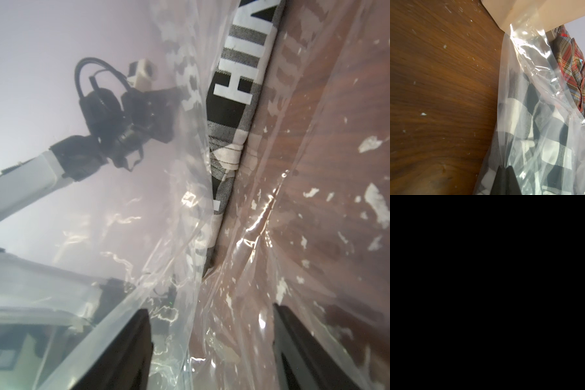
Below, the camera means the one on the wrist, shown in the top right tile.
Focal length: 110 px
The point at [497, 33] is how far from the camera?
Answer:
Roughly 17.7 cm
The point at [412, 64] — depth?
Answer:
Roughly 11.1 cm
How far back is the point at [570, 74] relative to the point at [443, 55], as seen by the camera?
Answer:
Roughly 15.5 cm
In this photo, does the point at [406, 48] lie less than 5.5 cm from the point the shot was taken from? True or false?
Answer:
False
What's the distance to the point at [559, 11] from the camera position?
Answer:
Roughly 13.7 cm
What distance separates the point at [570, 74] from the point at [497, 33]?
Answer:
Roughly 24.7 cm
Please determine how far apart the point at [412, 64] and the point at [443, 55] are.
Answer:
Roughly 2.9 cm
